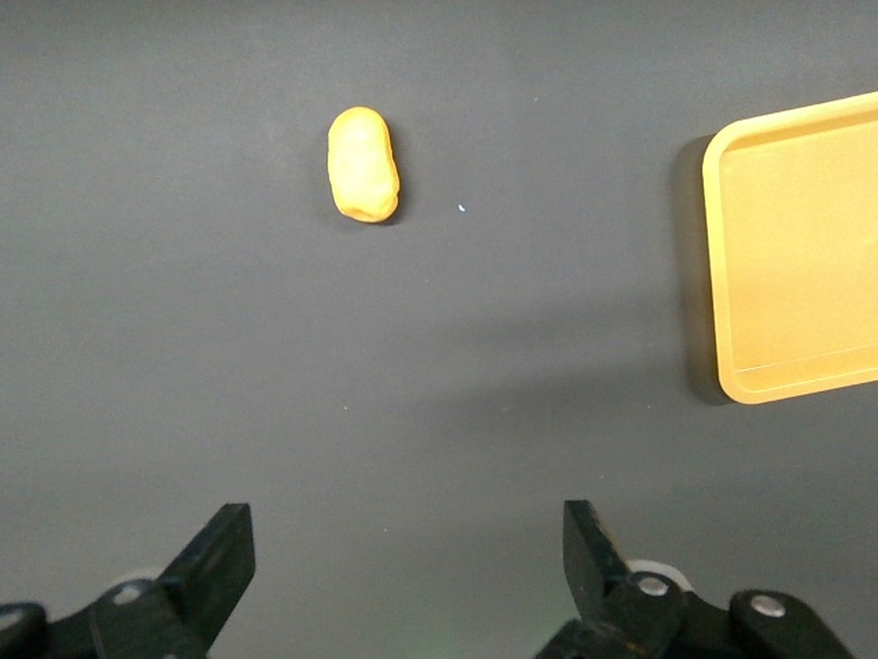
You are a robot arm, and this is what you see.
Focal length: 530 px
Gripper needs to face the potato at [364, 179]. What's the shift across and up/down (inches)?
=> left: 2.2 in, then up: 6.5 in
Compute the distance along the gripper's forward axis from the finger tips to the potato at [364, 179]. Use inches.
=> ~11.4 in
